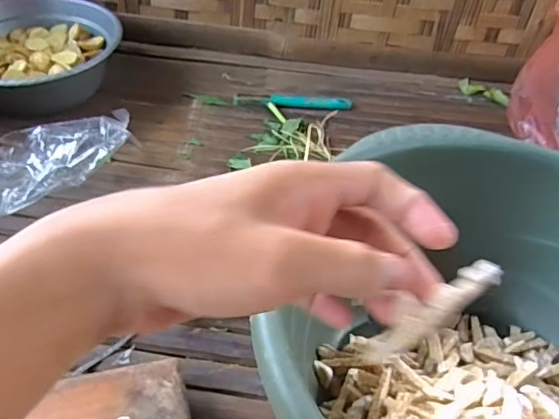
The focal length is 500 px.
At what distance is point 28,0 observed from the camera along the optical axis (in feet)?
2.365

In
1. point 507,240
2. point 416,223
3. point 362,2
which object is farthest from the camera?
point 362,2

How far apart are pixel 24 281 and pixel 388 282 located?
127mm

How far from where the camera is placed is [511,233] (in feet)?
1.542

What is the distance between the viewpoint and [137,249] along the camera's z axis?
0.159m

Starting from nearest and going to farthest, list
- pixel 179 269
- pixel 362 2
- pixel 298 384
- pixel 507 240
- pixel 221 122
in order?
pixel 179 269 < pixel 298 384 < pixel 507 240 < pixel 221 122 < pixel 362 2

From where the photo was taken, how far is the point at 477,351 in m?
0.425

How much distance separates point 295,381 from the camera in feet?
0.863

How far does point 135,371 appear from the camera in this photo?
381 millimetres

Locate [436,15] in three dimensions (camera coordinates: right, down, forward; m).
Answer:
(0.229, -0.284, 0.770)

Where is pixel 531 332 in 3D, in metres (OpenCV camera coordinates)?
(0.229, 0.113, 0.464)

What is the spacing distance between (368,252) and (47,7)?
0.726 meters

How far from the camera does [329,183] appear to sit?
0.661 feet

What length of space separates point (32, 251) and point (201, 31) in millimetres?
711

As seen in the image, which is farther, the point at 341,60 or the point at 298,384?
the point at 341,60

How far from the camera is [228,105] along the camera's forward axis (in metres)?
0.726

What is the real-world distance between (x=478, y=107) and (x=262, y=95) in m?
0.323

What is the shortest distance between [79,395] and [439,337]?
0.298 m

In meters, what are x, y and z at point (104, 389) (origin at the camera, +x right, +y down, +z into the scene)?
(-0.135, 0.139, 0.368)

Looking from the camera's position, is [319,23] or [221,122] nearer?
[221,122]

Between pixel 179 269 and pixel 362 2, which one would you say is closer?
pixel 179 269

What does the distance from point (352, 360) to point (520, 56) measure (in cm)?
60.2

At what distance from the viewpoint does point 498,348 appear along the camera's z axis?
432 mm
